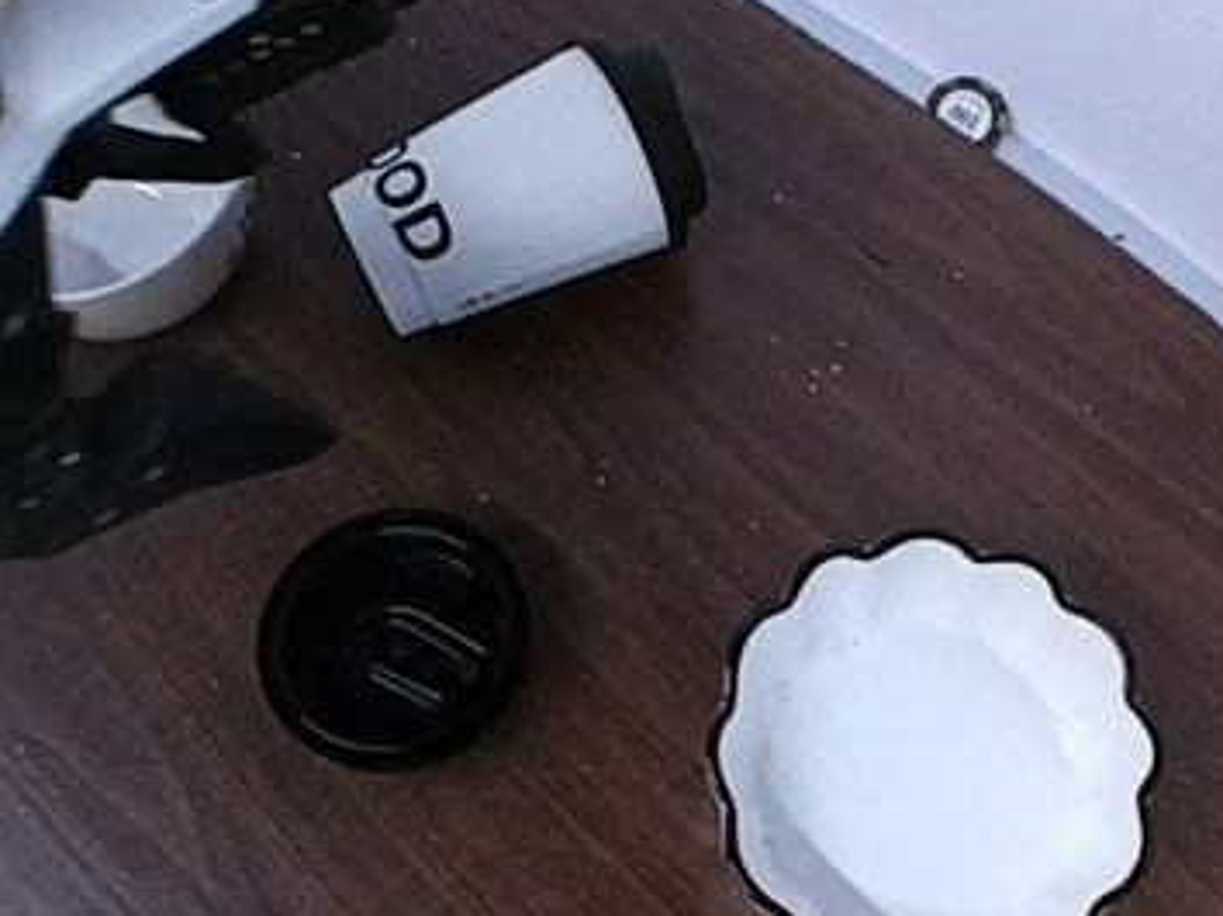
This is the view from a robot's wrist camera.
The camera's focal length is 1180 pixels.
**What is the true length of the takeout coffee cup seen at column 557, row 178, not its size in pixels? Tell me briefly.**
Roughly 122 mm at its longest.

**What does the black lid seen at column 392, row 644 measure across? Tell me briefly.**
The black lid seen at column 392, row 644: about 87 mm.

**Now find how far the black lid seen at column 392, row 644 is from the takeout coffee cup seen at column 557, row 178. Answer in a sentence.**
It's about 165 mm.

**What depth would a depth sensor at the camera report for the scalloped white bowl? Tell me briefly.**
Roughly 357 mm from the viewpoint.

